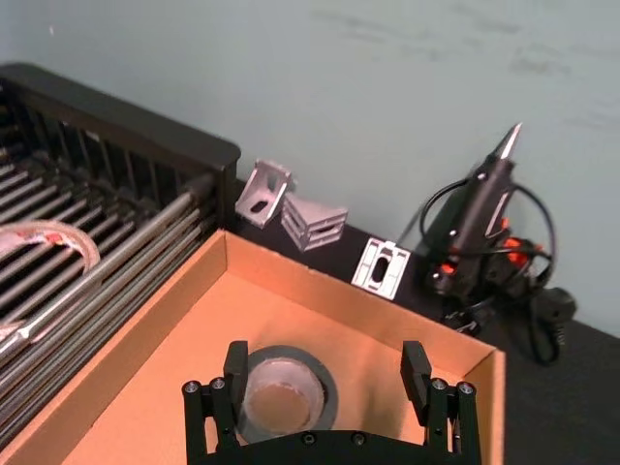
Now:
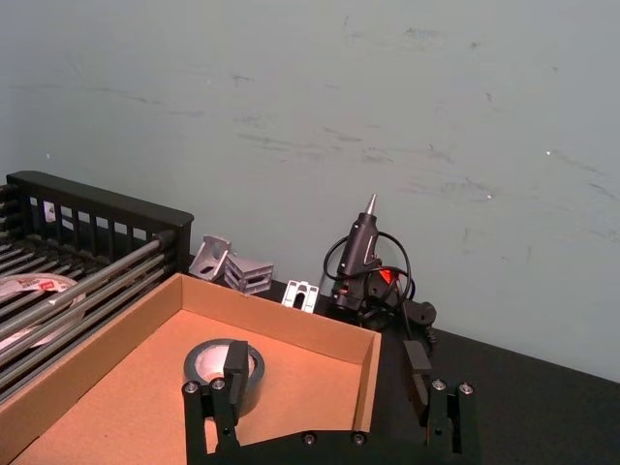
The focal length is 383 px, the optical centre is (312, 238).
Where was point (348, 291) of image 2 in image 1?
[455, 271]
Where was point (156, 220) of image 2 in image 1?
[189, 157]
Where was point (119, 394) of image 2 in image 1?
[146, 415]
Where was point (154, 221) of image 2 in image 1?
[186, 158]
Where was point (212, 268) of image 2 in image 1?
[266, 205]
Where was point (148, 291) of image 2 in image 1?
[180, 263]
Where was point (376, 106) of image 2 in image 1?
out of view
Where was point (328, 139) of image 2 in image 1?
[458, 26]
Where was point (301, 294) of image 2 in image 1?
[384, 260]
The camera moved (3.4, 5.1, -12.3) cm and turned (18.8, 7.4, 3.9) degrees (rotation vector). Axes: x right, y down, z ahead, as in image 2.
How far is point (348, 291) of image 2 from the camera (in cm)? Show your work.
In image 1: (455, 271)
Lens distortion: small
With the camera's turn undone = (455, 271) rotated by (-18.8, -7.4, -3.9) degrees = (416, 393)
Disparity in y = 393 - 291 = 102 px
Pixels from centre = 393 - 238 = 155 px
Depth = (focal length * move down - pixels from centre * move ahead) / disparity = (383 * 5.1 - 155 * (-12.3)) / 102 = (1953.3 - (-1906.5)) / 102 = 3859.8 / 102 = 37.8 cm
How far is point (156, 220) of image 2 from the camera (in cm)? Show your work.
In image 1: (189, 157)
Lens distortion: small
With the camera's turn undone = (189, 157) rotated by (-18.8, -7.4, -3.9) degrees = (132, 294)
Disparity in y = 294 - 220 = 74 px
Pixels from centre = 294 - 238 = 56 px
Depth = (focal length * move down - pixels from centre * move ahead) / disparity = (383 * 5.1 - 56 * (-12.3)) / 74 = (1953.3 - (-688.8)) / 74 = 2642.1 / 74 = 35.7 cm
